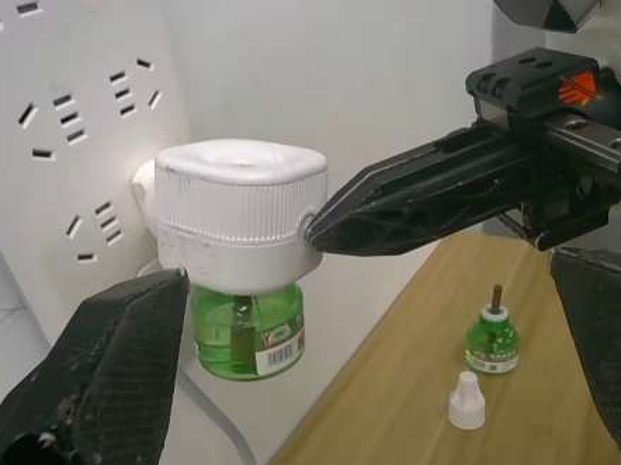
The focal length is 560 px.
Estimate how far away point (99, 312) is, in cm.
7.8
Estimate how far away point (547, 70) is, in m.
0.174
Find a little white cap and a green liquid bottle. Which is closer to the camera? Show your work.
Little white cap: at (468, 402), depth ~ 40.1 cm
Green liquid bottle: at (243, 328), depth ~ 17.6 cm
Compare the depths: 17.6 < 40.1
Closer to the camera: green liquid bottle
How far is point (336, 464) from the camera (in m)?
0.383
